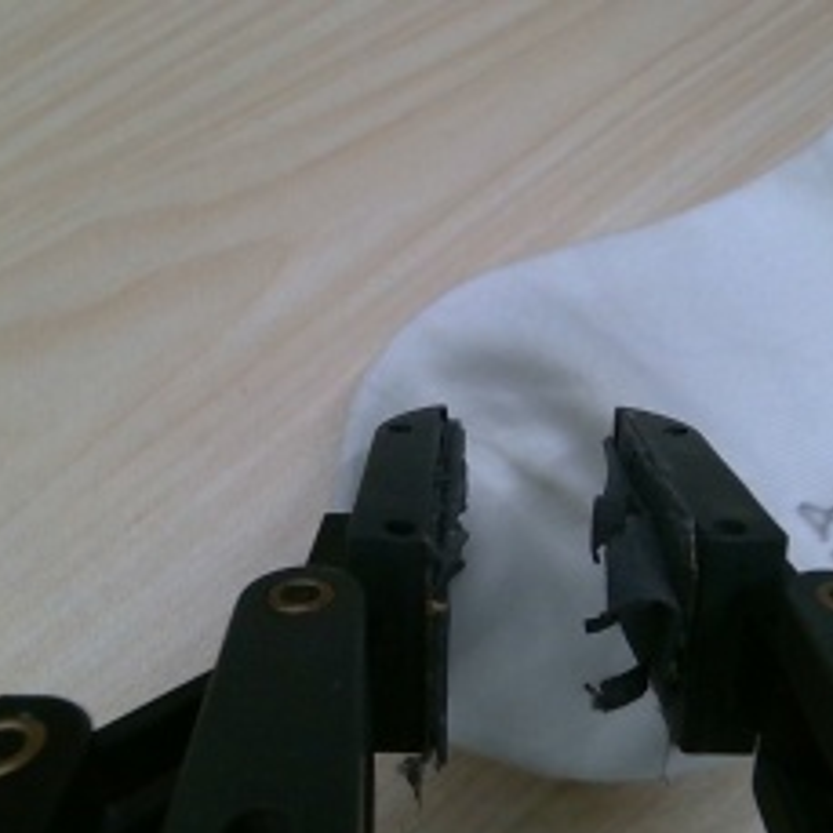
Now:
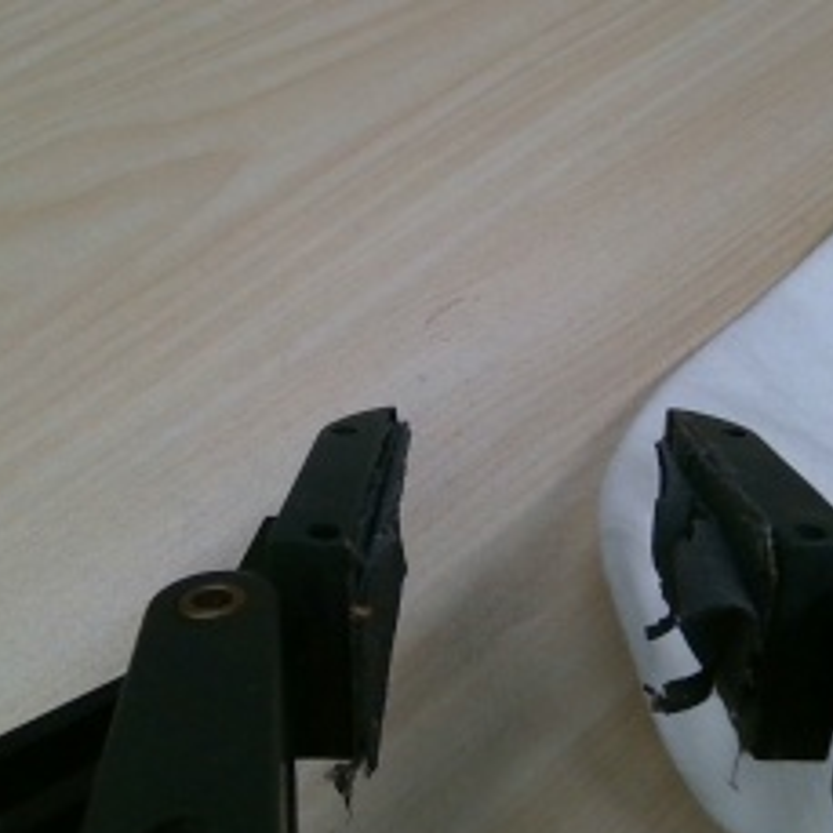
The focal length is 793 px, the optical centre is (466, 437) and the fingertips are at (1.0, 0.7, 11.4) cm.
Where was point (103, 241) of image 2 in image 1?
[134, 359]
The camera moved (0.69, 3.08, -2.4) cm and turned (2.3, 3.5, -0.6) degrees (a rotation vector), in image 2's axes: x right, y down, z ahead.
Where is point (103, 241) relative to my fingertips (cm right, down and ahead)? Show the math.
Match in image 1: (134, 359)
Lens distortion: small
Without the rotation = (134, 359) rotated by (-2.3, -3.5, 0.6) degrees = (77, 385)
Shift in y = 385 - 241 = 144 px
Pixels from centre = 385 - 437 = -52 px
Depth = (focal length * move down - pixels from centre * move ahead) / shift = (793 * 3.08 - (-52) * (-2.4)) / 144 = (2442.44 - 124.8) / 144 = 2317.64 / 144 = 16.1 cm
Right of the camera = (x - centre x) * depth / focal length = (103 - 466) * 16.1 / 793 = -7.4 cm
Down from the camera = (y - centre y) * depth / focal length = (241 - 437) * 16.1 / 793 = -4.0 cm
Offset = (right, down, depth) - fingertips = (-7.4, -4.0, 16.1) - (1.0, 0.7, 11.4) = (-8.4, -4.7, 4.7) cm
If I closed now, would that point be between the fingertips? no
